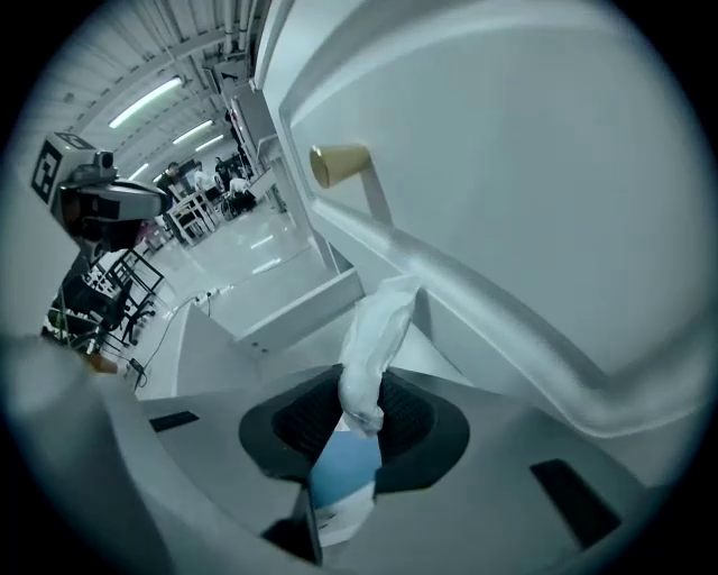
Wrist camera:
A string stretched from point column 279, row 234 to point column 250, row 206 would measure 178.3 centimeters.
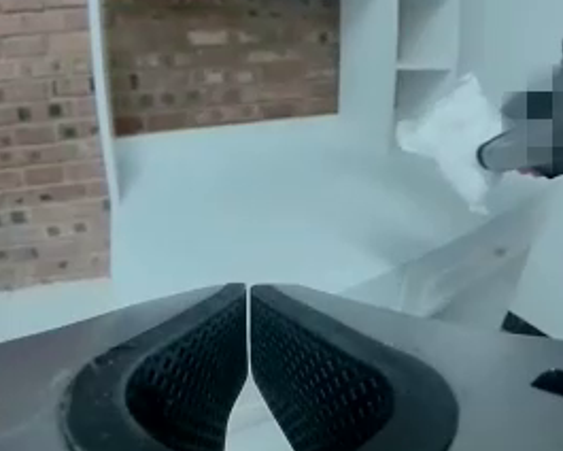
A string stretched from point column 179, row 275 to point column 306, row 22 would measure 86.9 centimeters.
